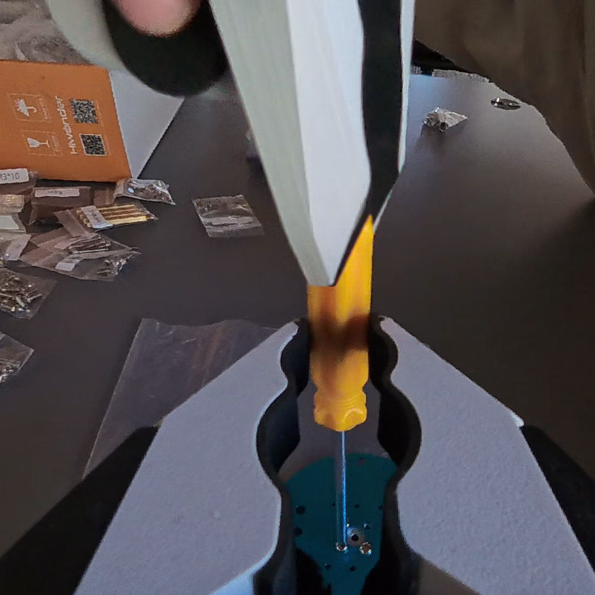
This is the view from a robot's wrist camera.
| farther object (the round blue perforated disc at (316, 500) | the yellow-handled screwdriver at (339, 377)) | the round blue perforated disc |
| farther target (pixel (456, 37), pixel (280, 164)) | pixel (456, 37) |
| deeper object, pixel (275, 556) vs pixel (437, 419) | pixel (437, 419) |
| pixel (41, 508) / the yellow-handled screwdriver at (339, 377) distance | 6.4 in |
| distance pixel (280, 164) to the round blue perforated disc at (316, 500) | 6.6 in |
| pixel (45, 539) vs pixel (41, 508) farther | pixel (41, 508) |
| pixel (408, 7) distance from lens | 5.0 in |
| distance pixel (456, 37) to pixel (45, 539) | 16.0 in |
